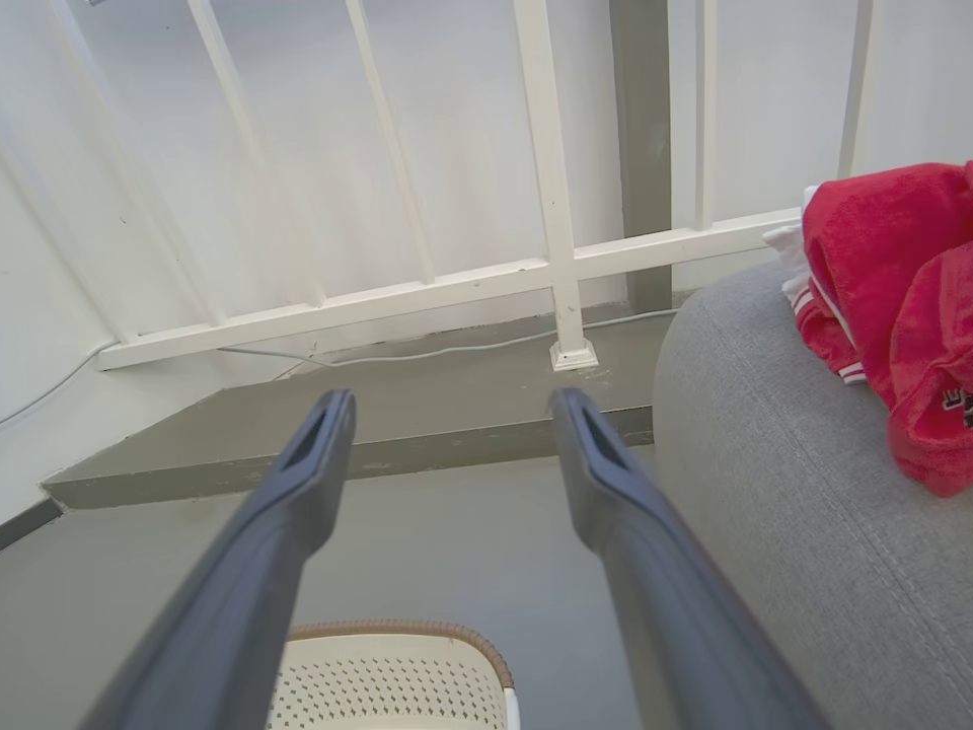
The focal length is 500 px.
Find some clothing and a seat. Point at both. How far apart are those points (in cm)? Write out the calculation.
Clothing: at (952, 305), depth ≈ 19.5 cm
Seat: at (850, 549), depth ≈ 24.2 cm
Gap in the image plane ≈ 11.7 cm
Depth gap = 24.2 − 19.5 = 4.7 cm
Straight-line distance = √(gap in the image plane² + depth gap²) = √(11.7² + 4.7²) = 12.6 cm
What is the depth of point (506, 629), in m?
0.564
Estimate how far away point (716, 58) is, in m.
0.602
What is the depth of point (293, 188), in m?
0.985
